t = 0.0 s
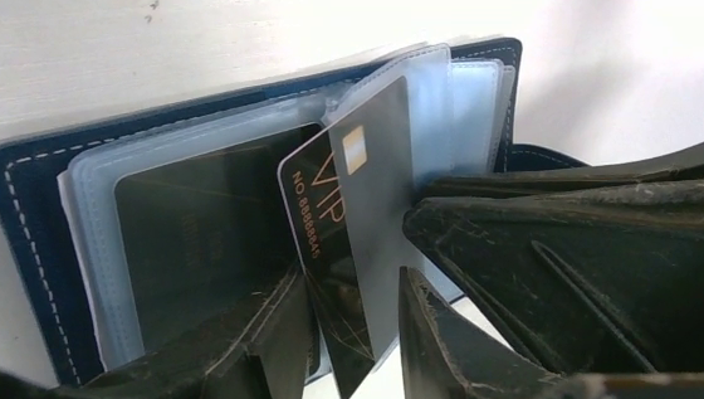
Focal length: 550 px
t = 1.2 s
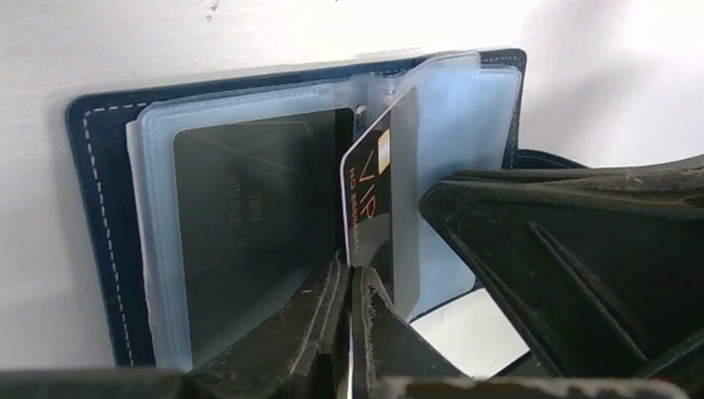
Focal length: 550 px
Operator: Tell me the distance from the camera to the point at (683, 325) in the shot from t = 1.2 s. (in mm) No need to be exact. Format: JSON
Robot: {"value_mm": 139}
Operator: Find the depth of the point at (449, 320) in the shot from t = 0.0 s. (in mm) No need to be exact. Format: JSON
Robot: {"value_mm": 99}
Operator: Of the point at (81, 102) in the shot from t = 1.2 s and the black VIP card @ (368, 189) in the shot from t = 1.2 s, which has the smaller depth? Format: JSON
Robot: {"value": "point at (81, 102) in the shot from t = 1.2 s"}
